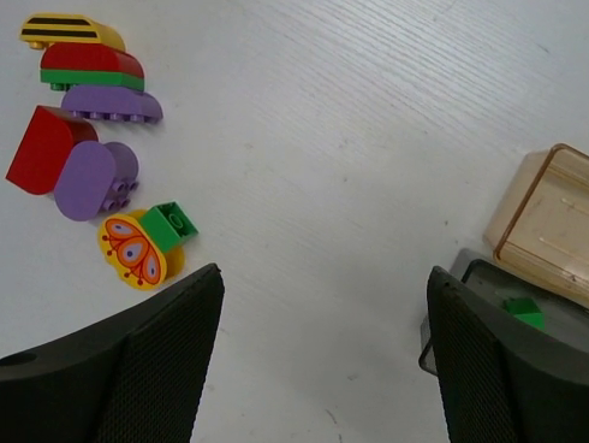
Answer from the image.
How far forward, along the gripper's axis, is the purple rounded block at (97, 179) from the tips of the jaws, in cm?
The purple rounded block at (97, 179) is 16.1 cm ahead.
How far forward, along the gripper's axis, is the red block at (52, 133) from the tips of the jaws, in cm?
The red block at (52, 133) is 18.7 cm ahead.
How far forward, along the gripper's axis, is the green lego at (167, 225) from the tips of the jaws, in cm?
The green lego at (167, 225) is 13.4 cm ahead.
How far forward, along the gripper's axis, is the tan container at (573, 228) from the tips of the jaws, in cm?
The tan container at (573, 228) is 13.2 cm ahead.
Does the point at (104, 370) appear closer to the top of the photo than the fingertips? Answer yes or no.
No.
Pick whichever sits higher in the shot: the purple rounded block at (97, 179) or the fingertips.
The purple rounded block at (97, 179) is higher in the shot.
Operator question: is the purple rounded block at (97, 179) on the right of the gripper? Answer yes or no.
no
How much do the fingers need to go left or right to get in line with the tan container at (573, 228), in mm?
It's 173 mm to the right.
